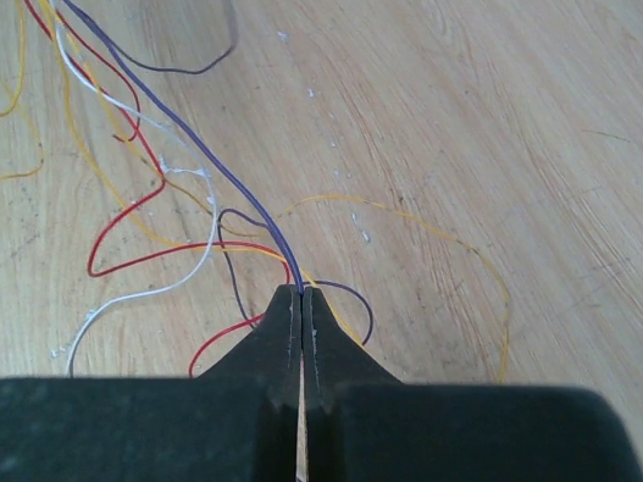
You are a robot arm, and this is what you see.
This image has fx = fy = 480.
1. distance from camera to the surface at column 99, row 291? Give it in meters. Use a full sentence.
The surface at column 99, row 291 appears at a camera distance of 0.30 meters.
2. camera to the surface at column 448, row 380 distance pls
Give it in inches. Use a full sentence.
The surface at column 448, row 380 lies at roughly 12 inches from the camera.
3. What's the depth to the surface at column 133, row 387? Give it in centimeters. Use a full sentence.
Relative to the camera, the surface at column 133, row 387 sits at a depth of 3 centimeters.
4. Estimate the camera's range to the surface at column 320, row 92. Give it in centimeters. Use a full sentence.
Along the camera's viewing axis, the surface at column 320, row 92 is 39 centimeters out.
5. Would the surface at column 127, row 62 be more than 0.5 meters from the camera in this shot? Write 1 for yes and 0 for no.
0
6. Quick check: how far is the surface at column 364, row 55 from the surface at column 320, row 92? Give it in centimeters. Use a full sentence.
The Euclidean distance from the surface at column 364, row 55 to the surface at column 320, row 92 measures 6 centimeters.
